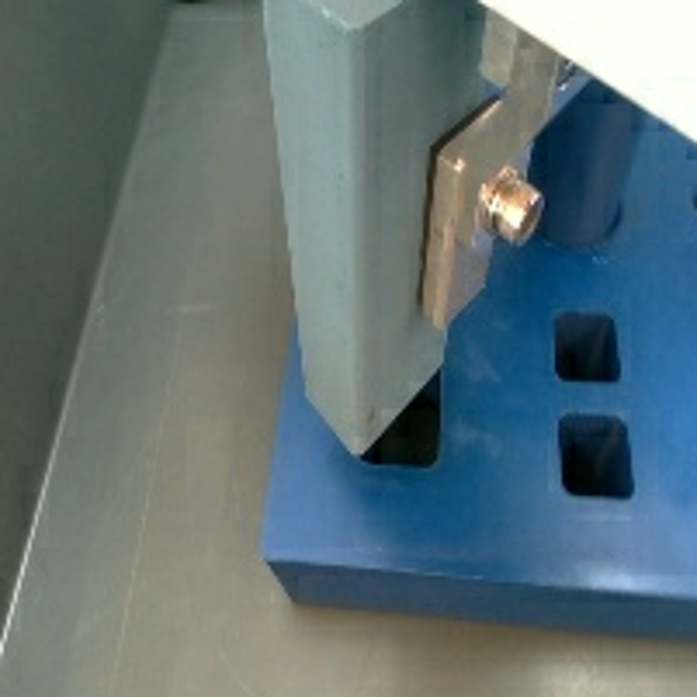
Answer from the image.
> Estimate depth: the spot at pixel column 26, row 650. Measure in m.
It's 0.230 metres away.
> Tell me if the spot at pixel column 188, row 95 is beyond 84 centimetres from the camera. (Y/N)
N
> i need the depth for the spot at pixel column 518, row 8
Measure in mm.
I'd estimate 77 millimetres.
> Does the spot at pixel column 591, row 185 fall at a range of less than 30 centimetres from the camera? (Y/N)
Y
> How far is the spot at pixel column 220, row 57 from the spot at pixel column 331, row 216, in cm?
They're about 30.6 centimetres apart.
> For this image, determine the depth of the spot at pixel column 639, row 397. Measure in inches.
Its depth is about 7.3 inches.
